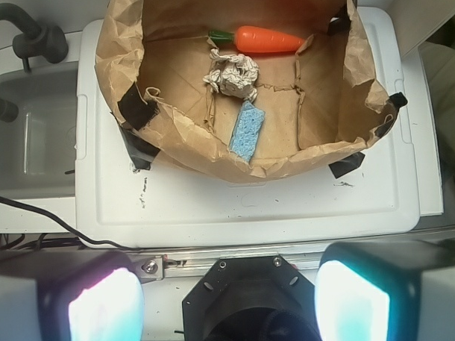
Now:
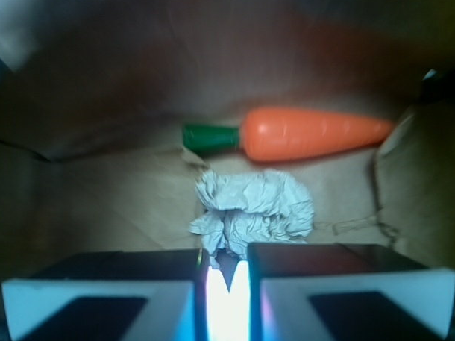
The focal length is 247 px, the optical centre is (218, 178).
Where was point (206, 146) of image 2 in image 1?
[219, 39]
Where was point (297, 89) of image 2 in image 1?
[265, 20]
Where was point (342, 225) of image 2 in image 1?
[277, 87]
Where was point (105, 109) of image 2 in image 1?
[174, 16]
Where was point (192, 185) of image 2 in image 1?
[209, 59]
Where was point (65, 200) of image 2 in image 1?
[145, 60]
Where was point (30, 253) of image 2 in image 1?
hidden
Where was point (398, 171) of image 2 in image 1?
[308, 65]
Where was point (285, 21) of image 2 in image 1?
out of view
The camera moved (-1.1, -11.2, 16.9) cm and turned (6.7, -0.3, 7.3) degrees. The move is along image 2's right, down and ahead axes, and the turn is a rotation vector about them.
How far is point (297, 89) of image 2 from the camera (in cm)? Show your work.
In image 1: (265, 20)
Lens distortion: too large to triangulate
Depth ≈ 14.5 cm
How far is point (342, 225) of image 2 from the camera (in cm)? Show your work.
In image 1: (277, 87)
Lens distortion: small
With the camera's turn undone = (277, 87) rotated by (-6.7, 0.3, -7.3) degrees = (266, 112)
Disparity in y = 112 − 225 = -113 px
Pixels from centre = 112 − 178 = -66 px
Depth = (focal length × move down − pixels from centre × move ahead) / disparity = (247 × (-11.2) − (-66) × 16.9) / (-113) = (-2766.4 − (-1115.4)) / (-113) = -1651 / (-113) = 14.6 cm
